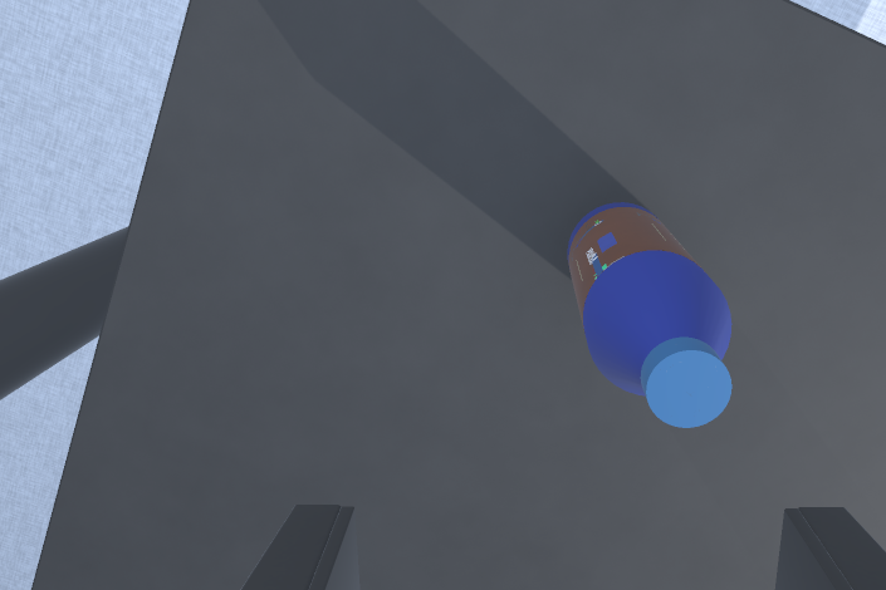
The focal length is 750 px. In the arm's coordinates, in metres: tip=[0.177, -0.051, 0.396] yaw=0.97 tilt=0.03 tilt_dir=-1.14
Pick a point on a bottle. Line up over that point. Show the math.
Bottle: pixel (651, 314)
Spot straight below the gripper: (533, 206)
Gap right in the picture: about 0.043 m
Gap up in the picture: about -0.012 m
Picture right, in the arm's axes = (cos(yaw), sin(yaw)) = (cos(0.97), sin(0.97)) = (0.565, 0.825)
Picture up, in the arm's axes = (-sin(yaw), cos(yaw)) = (-0.825, 0.565)
Move = gap right * picture right + gap up * picture up = 0.043 * (0.565, 0.825) + (-0.012) * (-0.825, 0.565) = (0.034, 0.029) m
Target = tip + move = (0.177, -0.051) + (0.034, 0.029) = (0.211, -0.022) m
Length of the move = sqrt(0.034^2 + 0.029^2) = 0.045 m
Already lined up (within 0.02 m)? 0.045 >= 0.02, so no
